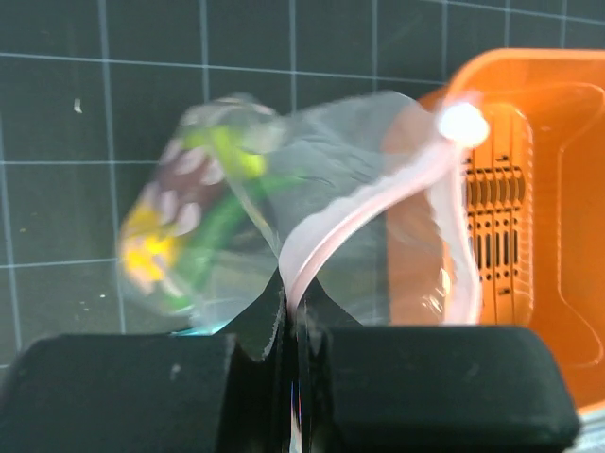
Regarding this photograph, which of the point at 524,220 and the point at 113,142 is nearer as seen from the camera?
the point at 113,142

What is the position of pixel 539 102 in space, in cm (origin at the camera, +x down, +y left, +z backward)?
(-16.7, -31.2, -48.5)

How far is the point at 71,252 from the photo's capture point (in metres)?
0.401

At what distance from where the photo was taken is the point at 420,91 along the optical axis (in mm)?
496

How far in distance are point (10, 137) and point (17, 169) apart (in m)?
0.033

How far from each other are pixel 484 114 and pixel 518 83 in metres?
0.081

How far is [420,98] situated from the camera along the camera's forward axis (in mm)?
497

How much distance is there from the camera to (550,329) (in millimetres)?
517

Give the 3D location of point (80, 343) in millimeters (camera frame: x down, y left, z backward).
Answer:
(11, 21, -34)

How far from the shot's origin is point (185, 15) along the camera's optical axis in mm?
410

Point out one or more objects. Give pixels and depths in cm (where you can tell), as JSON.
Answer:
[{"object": "bag", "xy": [331, 151]}, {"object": "slim green chili", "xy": [213, 236]}, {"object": "green round fruit", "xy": [237, 151]}, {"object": "basket", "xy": [560, 189], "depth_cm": 50.8}, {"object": "pink zipper", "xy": [378, 193]}]

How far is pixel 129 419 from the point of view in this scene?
30mm

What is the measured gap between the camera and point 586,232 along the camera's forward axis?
48.2cm

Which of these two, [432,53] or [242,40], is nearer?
[242,40]

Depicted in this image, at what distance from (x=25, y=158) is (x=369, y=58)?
1.345ft

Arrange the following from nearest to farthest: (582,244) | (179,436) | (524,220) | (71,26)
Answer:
(179,436) → (71,26) → (582,244) → (524,220)

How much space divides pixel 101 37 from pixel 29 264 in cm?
25.4

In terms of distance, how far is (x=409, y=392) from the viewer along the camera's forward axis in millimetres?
31
